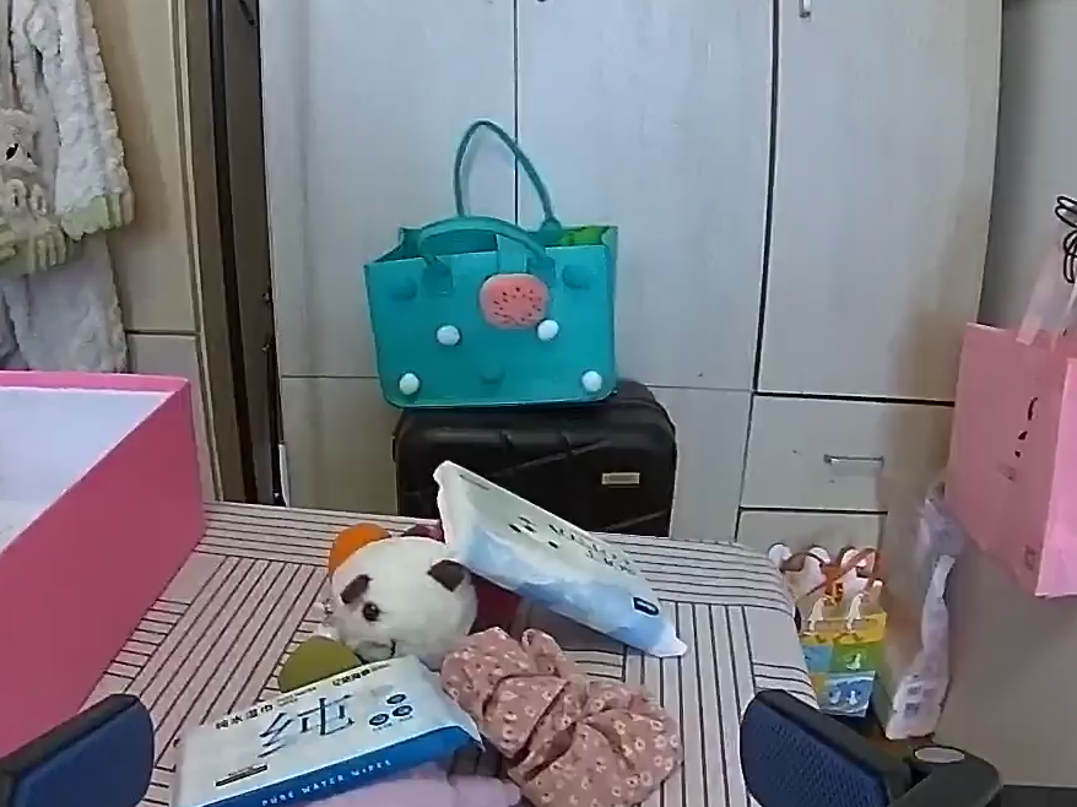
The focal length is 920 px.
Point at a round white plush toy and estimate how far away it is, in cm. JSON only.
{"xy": [402, 600], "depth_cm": 43.3}
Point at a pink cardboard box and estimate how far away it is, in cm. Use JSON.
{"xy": [7, 478], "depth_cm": 61.6}
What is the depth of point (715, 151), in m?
1.134
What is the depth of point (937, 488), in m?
1.224
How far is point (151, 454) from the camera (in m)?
0.512
